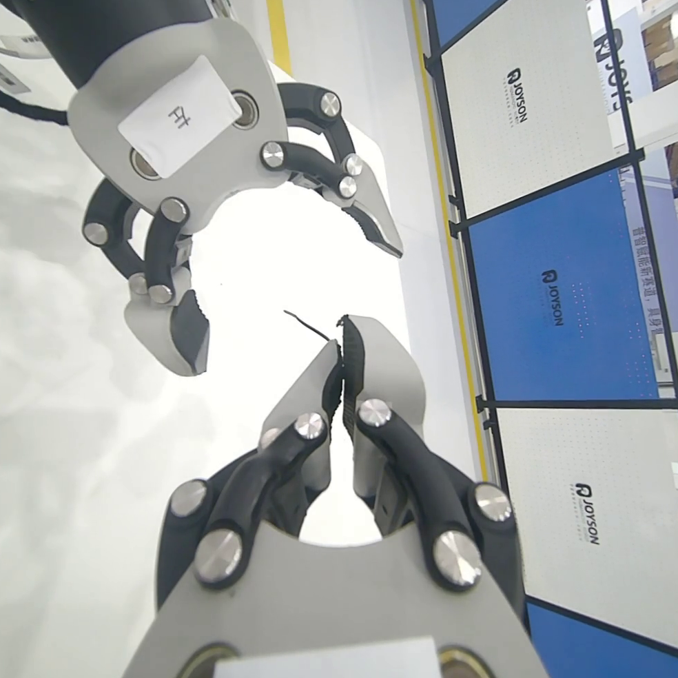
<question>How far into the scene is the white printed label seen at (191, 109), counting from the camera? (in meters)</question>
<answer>about 0.111 meters</answer>
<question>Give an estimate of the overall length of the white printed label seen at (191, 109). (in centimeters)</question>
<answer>about 3.9 centimeters</answer>
